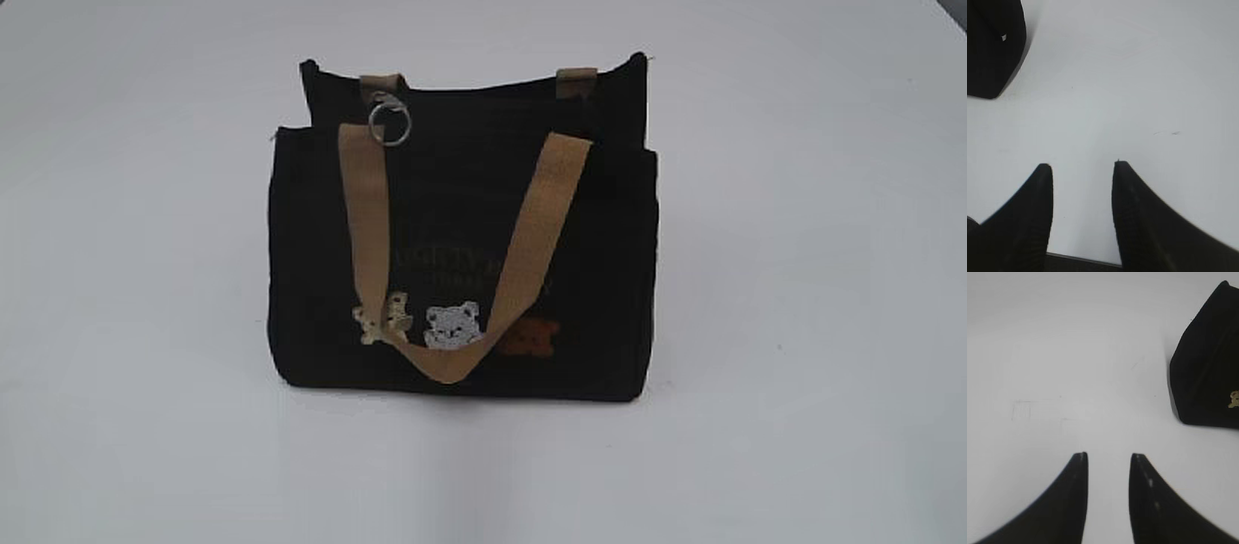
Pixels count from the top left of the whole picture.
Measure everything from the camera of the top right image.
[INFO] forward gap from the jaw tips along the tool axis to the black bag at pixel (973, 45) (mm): 299
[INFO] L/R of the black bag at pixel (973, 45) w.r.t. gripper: left
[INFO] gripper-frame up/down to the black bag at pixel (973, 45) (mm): up by 14
